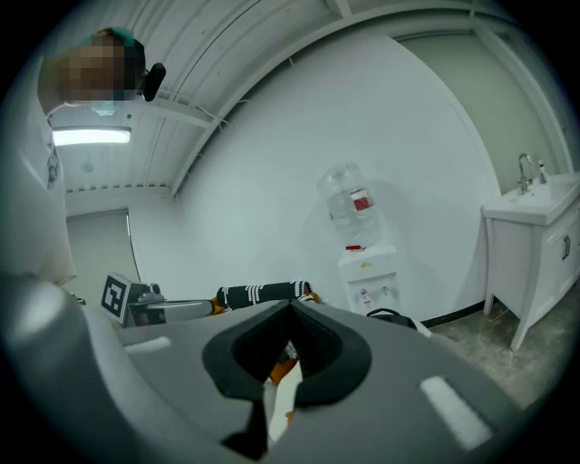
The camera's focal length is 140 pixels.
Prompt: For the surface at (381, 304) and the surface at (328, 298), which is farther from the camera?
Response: the surface at (328, 298)

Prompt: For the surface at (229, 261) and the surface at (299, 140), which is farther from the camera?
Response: the surface at (229, 261)

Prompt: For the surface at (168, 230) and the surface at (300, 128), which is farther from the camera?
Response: the surface at (168, 230)

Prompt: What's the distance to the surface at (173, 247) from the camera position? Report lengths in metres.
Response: 2.280 metres

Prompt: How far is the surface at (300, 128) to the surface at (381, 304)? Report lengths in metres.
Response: 1.390 metres

